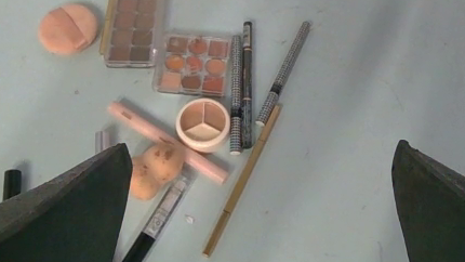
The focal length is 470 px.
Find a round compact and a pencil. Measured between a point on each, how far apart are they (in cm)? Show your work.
Round compact: at (201, 123), depth ≈ 42.6 cm
Pencil: at (275, 114), depth ≈ 44.5 cm
Difference across the image ≈ 6.8 cm
Depth difference = 44.5 - 42.6 = 1.9 cm
Straight-line distance = sqrt(difference across the image^2 + depth difference^2) = sqrt(6.8^2 + 1.9^2) = 7.1 cm
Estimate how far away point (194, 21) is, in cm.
49.7
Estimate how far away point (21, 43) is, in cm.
47.1
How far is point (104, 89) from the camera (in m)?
0.452
